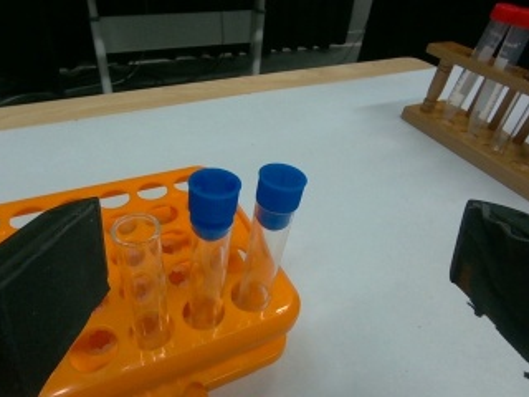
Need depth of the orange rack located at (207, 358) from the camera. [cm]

14.8

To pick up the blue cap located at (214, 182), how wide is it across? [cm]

1.5

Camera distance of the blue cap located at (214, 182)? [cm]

11.4

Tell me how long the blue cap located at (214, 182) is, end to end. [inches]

0.9

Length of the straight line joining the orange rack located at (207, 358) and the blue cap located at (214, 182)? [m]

0.079

